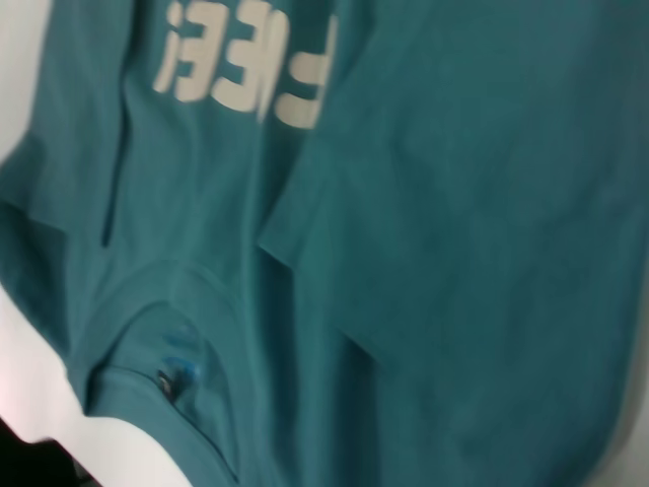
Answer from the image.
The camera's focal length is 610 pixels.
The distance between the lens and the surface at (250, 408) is 29 centimetres.
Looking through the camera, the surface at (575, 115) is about 19 centimetres away.
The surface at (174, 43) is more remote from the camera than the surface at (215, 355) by 5 centimetres.
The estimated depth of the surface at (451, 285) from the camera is 22 centimetres.
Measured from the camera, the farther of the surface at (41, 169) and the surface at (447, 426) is the surface at (41, 169).
